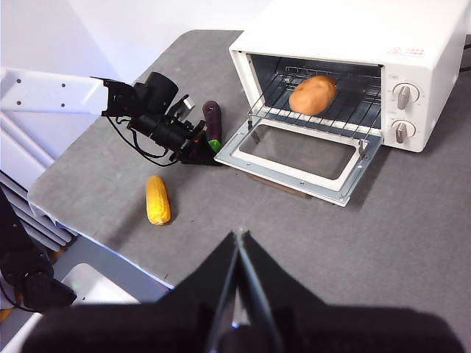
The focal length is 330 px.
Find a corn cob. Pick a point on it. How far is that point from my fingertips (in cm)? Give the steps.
Where the fingertips would meet: pixel (244, 255), depth ≈ 12.3 cm
Corn cob: pixel (156, 199), depth ≈ 68.3 cm
Ahead = object depth - fingertip depth = 68.3 - 12.3 = 56.0 cm
Right of the fingertips ≈ -17.6 cm
Down from the fingertips ≈ 2.0 cm
Straight-line distance = √(ahead² + right² + down²) = √(56.0² + (-17.6)² + 2.0²) = 58.7 cm
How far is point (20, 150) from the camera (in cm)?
141.2
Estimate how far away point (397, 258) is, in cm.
50.7
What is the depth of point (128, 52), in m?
1.512
